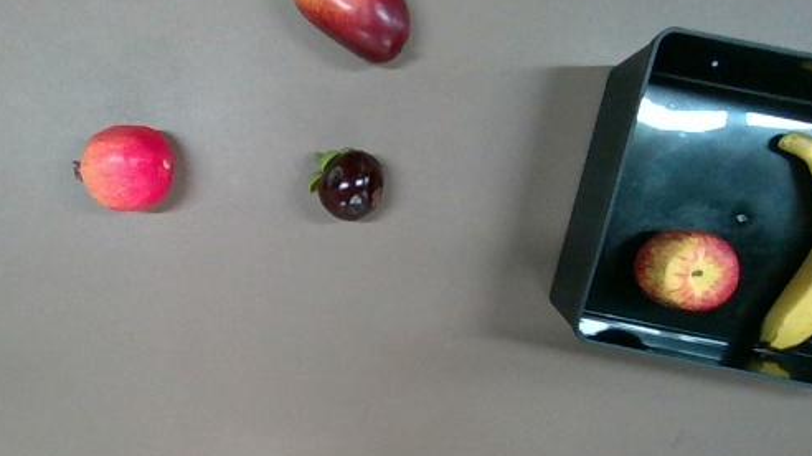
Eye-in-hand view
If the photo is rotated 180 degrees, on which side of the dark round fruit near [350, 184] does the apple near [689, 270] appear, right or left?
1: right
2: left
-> 2: left
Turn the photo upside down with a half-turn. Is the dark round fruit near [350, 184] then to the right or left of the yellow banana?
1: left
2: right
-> 2: right
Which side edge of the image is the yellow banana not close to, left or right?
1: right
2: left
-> 2: left
